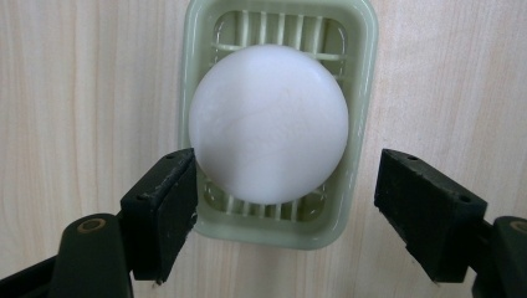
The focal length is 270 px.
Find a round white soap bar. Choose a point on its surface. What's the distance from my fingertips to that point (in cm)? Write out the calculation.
Where the fingertips would meet: at (286, 167), depth ~ 11.4 cm
Round white soap bar: at (267, 118), depth ~ 10.3 cm
Ahead = object depth - fingertip depth = 10.3 - 11.4 = -1.1 cm
Right of the fingertips ~ -0.8 cm
Down from the fingertips ~ -1.9 cm
Distance = sqrt(ahead**2 + right**2 + down**2) = sqrt((-1.1)**2 + (-0.8)**2 + (-1.9)**2) = 2.3 cm
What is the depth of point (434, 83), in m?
0.147
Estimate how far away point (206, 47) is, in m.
0.130
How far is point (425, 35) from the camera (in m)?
0.143
